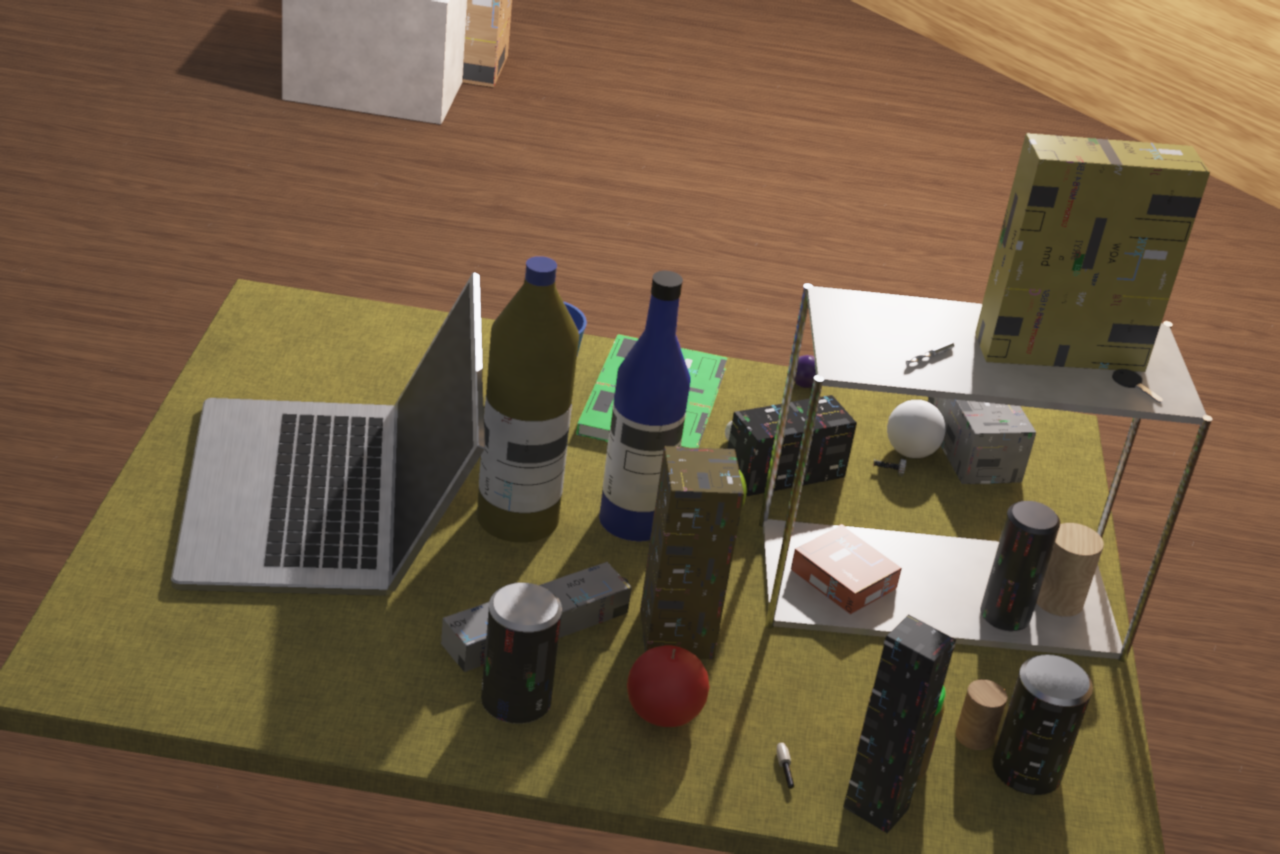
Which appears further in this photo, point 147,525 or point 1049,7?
point 1049,7

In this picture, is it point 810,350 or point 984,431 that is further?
point 810,350

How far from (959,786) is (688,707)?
0.263 m

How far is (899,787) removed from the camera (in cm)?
160.1

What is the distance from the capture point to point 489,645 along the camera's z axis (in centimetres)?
165.7

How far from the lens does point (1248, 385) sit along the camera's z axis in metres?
3.632

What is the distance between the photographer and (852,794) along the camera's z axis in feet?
5.380

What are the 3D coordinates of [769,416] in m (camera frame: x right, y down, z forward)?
(0.143, -0.012, 2.019)

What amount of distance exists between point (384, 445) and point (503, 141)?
2236 mm

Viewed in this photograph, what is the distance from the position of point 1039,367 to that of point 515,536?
22.20 inches

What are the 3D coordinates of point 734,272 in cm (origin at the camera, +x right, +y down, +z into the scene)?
(19.5, -31.9, 377.1)

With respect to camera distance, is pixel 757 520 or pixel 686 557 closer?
pixel 686 557

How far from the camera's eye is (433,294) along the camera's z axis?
11.709ft

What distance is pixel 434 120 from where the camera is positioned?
4.165m

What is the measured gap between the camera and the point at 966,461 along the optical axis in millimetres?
2073

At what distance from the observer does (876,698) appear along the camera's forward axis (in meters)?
1.573

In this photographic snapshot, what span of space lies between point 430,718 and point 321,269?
2042 mm
